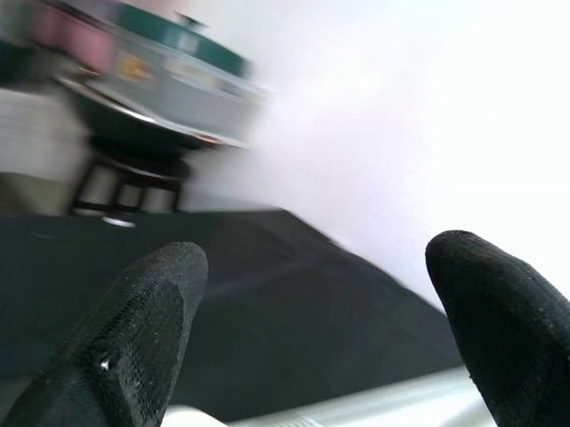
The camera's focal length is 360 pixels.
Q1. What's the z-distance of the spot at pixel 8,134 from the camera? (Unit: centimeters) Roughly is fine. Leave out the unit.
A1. 81

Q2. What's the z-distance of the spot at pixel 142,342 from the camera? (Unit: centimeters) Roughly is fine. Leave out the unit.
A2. 6

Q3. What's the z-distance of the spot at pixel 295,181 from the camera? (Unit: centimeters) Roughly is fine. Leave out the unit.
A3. 84

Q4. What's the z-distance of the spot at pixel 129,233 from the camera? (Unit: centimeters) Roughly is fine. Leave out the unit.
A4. 44

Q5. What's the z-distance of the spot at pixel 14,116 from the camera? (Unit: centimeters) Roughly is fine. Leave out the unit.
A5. 80

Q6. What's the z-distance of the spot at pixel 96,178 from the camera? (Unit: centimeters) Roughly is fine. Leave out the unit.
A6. 86

